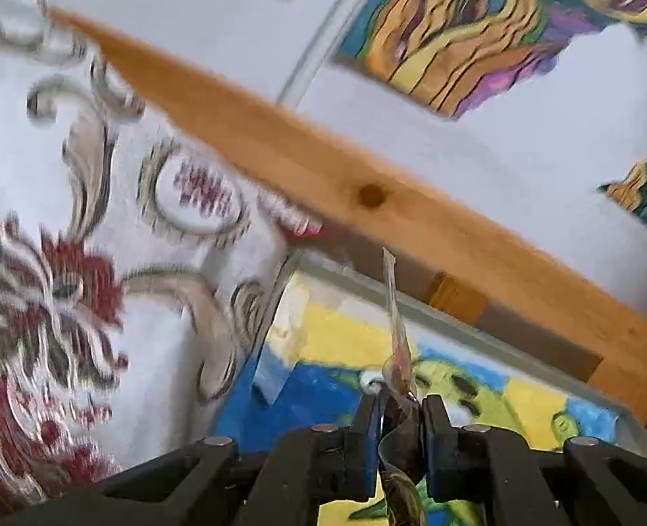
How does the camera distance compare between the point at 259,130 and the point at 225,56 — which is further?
the point at 225,56

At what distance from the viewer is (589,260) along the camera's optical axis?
46.5cm

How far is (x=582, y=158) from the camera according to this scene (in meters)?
0.43

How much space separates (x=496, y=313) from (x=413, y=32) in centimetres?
26.2

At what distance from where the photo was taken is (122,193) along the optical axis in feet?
0.68

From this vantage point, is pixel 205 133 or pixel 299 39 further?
pixel 299 39

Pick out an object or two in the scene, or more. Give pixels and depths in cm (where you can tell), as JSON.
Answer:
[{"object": "thin clear-film wrapper", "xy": [399, 343]}, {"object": "patterned cloth", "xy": [1, 232], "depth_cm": 14.9}]

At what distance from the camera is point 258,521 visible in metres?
0.07

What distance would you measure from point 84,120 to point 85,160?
0.02 metres

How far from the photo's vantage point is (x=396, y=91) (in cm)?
41.9

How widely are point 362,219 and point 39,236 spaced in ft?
0.85

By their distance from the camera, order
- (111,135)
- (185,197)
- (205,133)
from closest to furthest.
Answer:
1. (111,135)
2. (185,197)
3. (205,133)

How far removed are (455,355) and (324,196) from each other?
16.5 centimetres

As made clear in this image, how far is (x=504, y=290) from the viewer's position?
0.40m

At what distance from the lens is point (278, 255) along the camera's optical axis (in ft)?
0.96

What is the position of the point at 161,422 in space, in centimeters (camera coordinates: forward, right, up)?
(16.4, -6.0, -5.6)

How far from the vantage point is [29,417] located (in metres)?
0.13

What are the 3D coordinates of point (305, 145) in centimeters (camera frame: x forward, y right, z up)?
(36.6, -1.5, 8.8)
